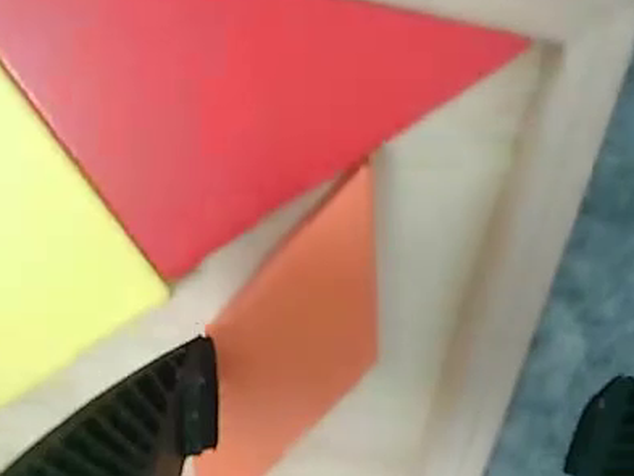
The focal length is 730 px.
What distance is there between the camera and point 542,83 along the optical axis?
0.123m

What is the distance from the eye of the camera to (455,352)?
13.6cm

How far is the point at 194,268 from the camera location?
0.129 metres

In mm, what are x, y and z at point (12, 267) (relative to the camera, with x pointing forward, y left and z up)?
(124, 53, -5)

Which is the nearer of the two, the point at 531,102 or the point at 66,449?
the point at 66,449

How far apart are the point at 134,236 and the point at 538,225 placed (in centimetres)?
7.0

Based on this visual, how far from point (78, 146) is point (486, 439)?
91mm

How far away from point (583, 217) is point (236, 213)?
61 millimetres

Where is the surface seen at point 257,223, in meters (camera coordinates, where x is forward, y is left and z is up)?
(0.127, 0.010, 0.003)

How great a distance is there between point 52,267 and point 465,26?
0.080 m

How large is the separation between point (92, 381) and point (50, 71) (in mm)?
57

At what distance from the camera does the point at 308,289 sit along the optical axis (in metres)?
0.125

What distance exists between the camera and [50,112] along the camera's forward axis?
0.117m

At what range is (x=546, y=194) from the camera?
0.421 ft

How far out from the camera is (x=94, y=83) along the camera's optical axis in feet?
0.383

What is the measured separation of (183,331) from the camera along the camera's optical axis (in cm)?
13.3

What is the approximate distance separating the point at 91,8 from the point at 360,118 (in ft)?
0.152

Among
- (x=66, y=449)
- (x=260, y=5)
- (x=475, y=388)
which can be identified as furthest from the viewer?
(x=475, y=388)

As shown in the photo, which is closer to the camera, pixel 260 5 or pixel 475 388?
pixel 260 5

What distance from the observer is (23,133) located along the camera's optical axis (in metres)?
0.117

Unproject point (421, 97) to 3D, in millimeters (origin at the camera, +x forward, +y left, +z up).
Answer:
(121, -17, 23)

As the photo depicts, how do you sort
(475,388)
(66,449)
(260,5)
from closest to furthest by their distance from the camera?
1. (66,449)
2. (260,5)
3. (475,388)
